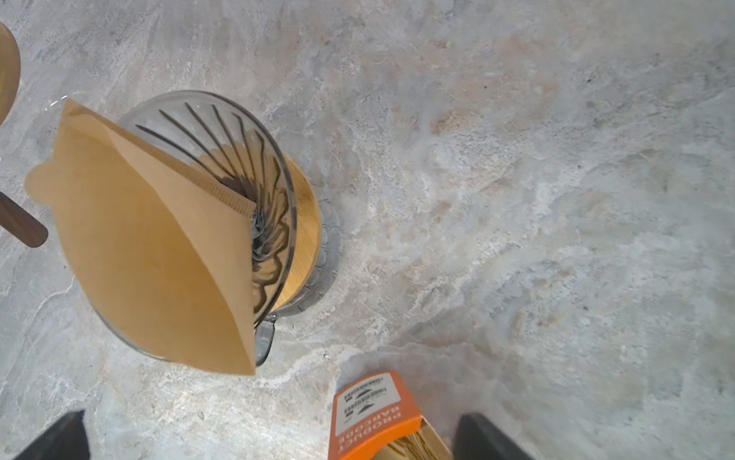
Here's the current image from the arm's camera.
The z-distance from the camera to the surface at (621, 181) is 317mm.
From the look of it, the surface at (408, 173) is 325mm from the camera.
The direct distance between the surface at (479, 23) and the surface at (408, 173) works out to 123mm.
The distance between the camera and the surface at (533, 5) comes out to 329mm.
